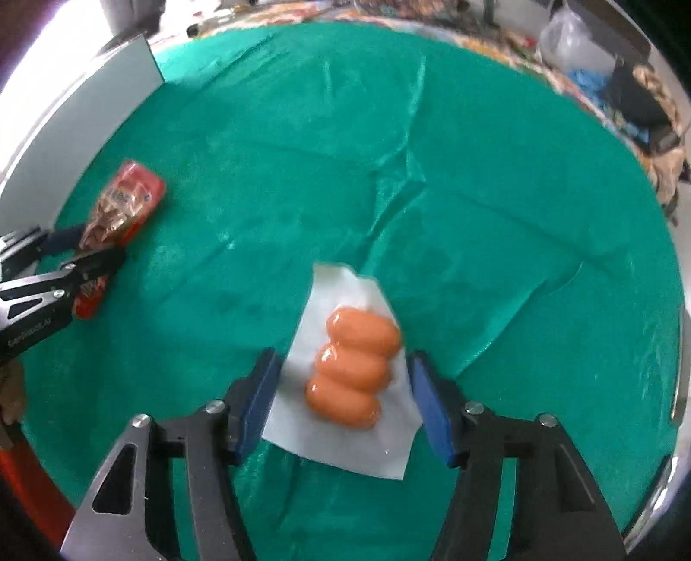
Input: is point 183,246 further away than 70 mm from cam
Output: yes
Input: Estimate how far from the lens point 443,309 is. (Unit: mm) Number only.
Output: 129
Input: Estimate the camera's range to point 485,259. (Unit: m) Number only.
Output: 0.138
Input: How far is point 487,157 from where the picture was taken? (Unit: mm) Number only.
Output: 166
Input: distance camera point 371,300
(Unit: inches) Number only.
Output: 5.0
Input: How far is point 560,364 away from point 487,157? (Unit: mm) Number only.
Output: 157
